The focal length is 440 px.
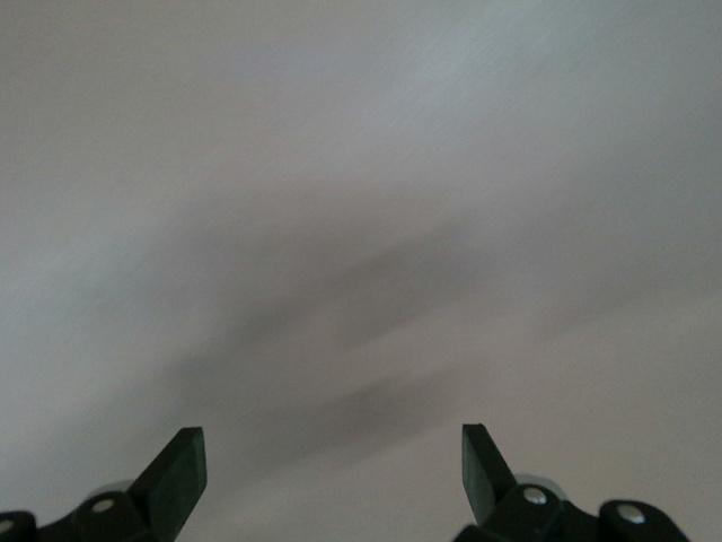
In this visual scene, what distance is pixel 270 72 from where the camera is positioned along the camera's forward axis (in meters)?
0.192

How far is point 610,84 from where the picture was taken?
7.62 inches

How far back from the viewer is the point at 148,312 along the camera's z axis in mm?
220

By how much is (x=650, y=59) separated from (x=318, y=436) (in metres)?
0.242

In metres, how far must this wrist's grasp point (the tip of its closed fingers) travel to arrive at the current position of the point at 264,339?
0.076

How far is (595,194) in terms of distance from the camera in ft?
0.675

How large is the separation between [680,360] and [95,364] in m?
0.308

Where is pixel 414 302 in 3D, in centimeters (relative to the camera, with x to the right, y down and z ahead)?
(2.6, 1.5, 21.9)

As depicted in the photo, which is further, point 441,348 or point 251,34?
point 441,348

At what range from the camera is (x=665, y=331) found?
223 mm

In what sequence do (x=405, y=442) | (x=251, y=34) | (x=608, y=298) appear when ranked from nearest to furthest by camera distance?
(x=251, y=34), (x=608, y=298), (x=405, y=442)

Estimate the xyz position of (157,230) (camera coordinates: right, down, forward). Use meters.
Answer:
(-0.099, -0.020, 0.210)

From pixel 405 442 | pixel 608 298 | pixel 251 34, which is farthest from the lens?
pixel 405 442

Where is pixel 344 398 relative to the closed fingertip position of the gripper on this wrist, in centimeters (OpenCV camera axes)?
(0.1, 0.7, 6.8)

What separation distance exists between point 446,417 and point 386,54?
183 millimetres

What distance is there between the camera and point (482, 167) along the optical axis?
0.665 ft

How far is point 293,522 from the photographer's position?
0.251 metres

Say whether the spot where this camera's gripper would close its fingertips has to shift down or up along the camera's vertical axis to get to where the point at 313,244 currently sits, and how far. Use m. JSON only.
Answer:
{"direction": "up", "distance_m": 0.074}

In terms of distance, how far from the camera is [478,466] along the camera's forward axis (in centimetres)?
12.6

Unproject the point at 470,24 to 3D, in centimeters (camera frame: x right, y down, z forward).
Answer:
(4.7, -10.8, 18.8)

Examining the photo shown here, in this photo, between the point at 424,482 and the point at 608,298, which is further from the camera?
the point at 424,482

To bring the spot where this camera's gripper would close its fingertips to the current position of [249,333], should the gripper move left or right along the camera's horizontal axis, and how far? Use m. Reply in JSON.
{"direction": "left", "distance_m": 0.047}

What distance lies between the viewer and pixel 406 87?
19.4 centimetres

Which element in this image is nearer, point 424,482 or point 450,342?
point 450,342

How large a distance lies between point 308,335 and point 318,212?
0.063m

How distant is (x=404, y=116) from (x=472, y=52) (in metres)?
0.040

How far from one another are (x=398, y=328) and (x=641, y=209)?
13.0 cm
